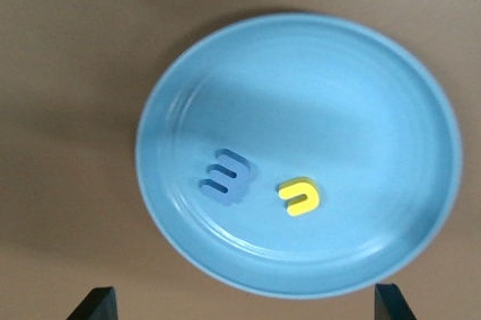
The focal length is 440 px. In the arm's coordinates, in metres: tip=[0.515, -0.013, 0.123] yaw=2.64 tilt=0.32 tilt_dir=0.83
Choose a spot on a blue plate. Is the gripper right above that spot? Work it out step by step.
Blue plate: pixel (299, 144)
Spot straight below the gripper: (271, 145)
Gap right in the picture ≈ 0.017 m
Gap up in the picture ≈ 0.000 m
Picture right, in the arm's axes = (cos(yaw), sin(yaw)) = (cos(2.64), sin(2.64)) = (-0.877, 0.481)
Picture up, in the arm's axes = (-sin(yaw), cos(yaw)) = (-0.481, -0.877)
Move = gap right × picture right + gap up × picture up = 0.017 × (-0.877, 0.481) + 0.000 × (-0.481, -0.877) = (-0.015, 0.008) m
Goal = tip + move = (0.515, -0.013) + (-0.015, 0.008) = (0.500, -0.005) m
Distance to move = √((-0.015)² + 0.008²) = 0.017 m
Lined up (within 0.02 m)? 0.017 < 0.02, so yes
